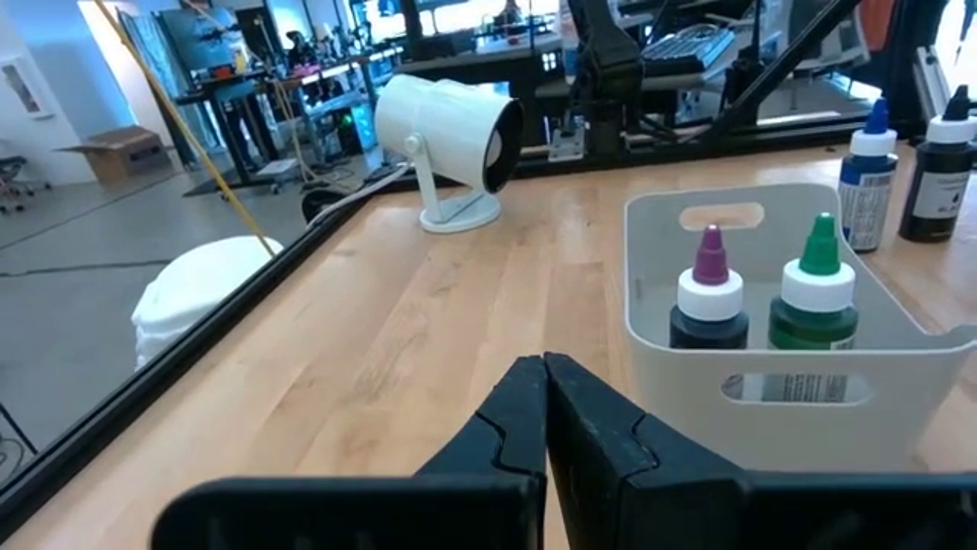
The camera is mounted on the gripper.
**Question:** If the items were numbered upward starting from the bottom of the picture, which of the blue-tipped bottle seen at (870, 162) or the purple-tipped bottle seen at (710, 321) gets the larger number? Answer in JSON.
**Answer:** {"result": "the blue-tipped bottle"}

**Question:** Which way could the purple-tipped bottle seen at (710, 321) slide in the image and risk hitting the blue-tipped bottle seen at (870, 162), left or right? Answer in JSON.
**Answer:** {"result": "right"}

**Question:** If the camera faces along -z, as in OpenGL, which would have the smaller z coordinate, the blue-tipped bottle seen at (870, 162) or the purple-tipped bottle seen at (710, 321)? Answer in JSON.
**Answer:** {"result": "the blue-tipped bottle"}

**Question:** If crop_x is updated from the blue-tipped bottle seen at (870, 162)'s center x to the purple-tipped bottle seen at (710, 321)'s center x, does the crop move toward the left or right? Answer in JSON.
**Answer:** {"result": "left"}

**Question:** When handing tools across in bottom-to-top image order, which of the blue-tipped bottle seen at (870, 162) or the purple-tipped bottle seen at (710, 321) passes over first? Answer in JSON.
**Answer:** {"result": "the purple-tipped bottle"}

